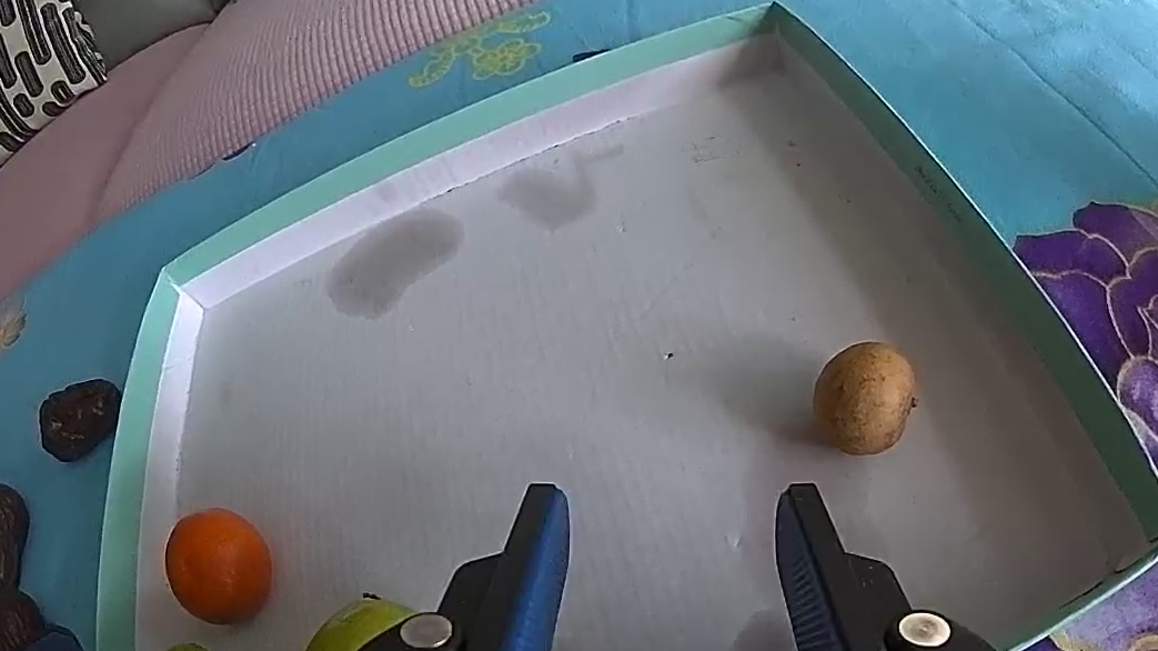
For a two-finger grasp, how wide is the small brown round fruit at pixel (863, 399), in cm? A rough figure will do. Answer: Close to 2 cm.
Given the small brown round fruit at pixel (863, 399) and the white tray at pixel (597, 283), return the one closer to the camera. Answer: The small brown round fruit, by the look of it.
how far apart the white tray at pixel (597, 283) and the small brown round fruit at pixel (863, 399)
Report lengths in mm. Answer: Roughly 100 mm.
